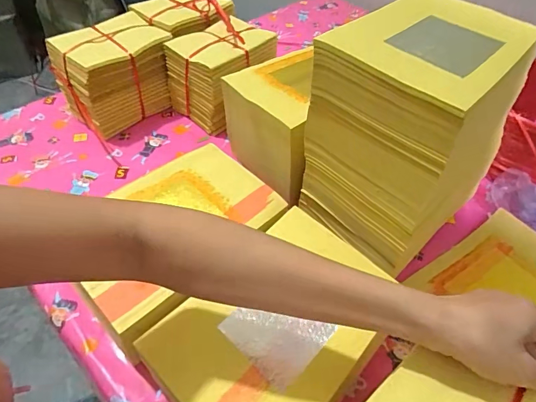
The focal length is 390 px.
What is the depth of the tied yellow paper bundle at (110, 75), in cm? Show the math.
Opposite edges: (55, 77), (172, 37)
Actual span: about 22.1 cm
Apparent span = sqrt((172 - 55)^2 + (77 - 37)^2) = 124 px
Distance from the camera = focal length * actual span / apparent span = 390 * 22.1 / 124 = 69.5 cm
